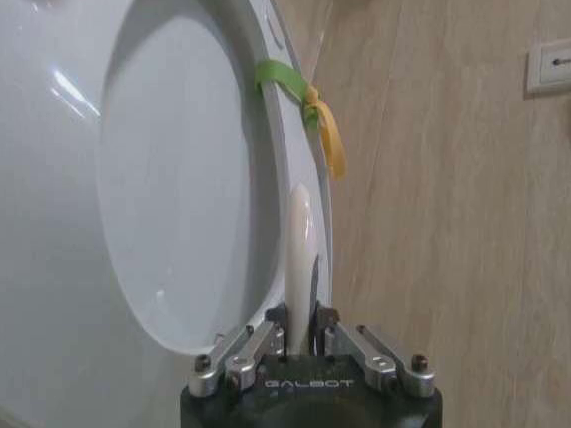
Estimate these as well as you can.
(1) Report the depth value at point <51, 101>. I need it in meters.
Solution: 0.172
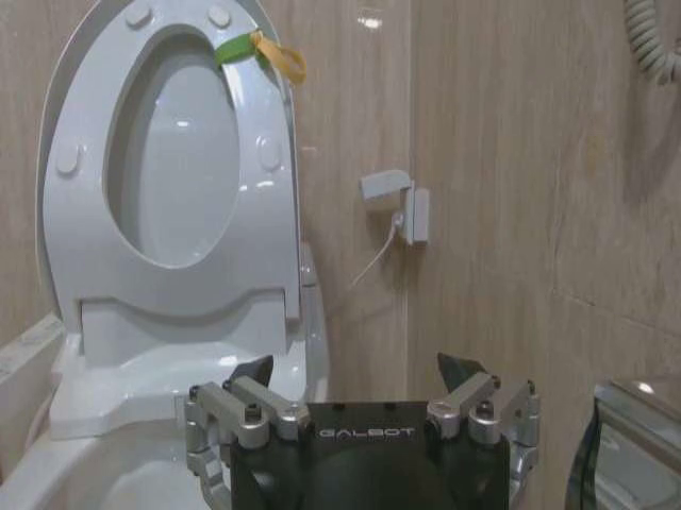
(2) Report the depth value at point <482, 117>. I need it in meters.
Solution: 0.545
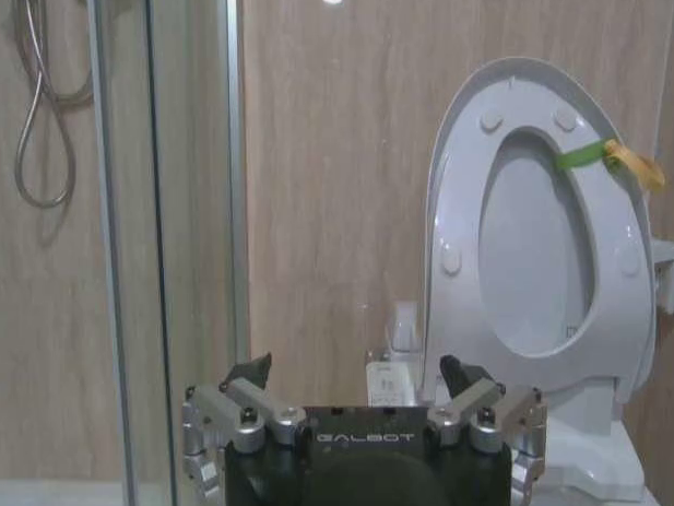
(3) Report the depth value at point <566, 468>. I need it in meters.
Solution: 0.618
